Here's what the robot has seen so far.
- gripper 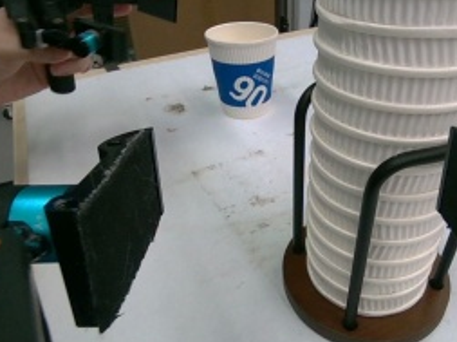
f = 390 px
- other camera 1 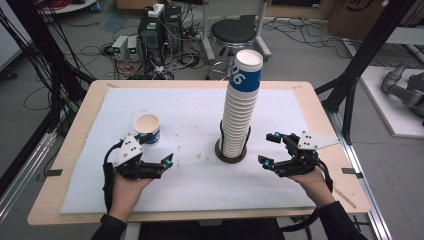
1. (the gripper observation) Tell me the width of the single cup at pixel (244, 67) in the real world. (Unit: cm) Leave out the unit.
6.5
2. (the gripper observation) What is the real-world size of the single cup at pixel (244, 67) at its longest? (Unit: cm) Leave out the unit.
11.4
